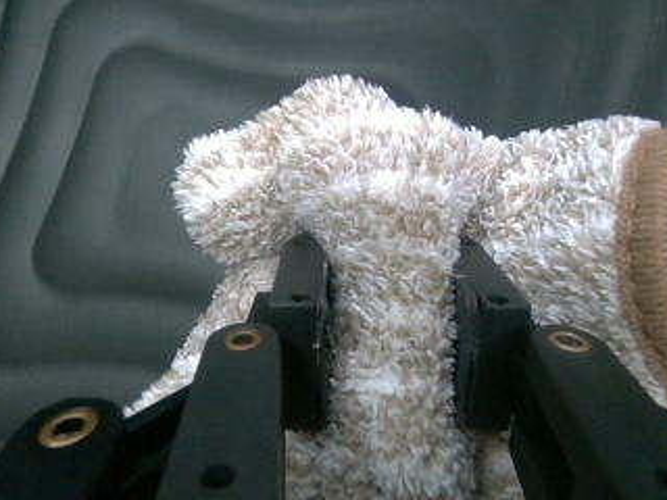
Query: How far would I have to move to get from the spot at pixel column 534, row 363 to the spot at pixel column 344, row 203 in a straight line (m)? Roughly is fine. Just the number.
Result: 0.05
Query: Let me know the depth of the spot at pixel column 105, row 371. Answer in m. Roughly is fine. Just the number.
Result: 0.25
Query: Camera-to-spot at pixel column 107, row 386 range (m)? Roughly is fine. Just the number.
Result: 0.24
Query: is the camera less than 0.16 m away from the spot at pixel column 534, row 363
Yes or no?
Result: yes
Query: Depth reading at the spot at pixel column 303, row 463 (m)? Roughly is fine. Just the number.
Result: 0.08
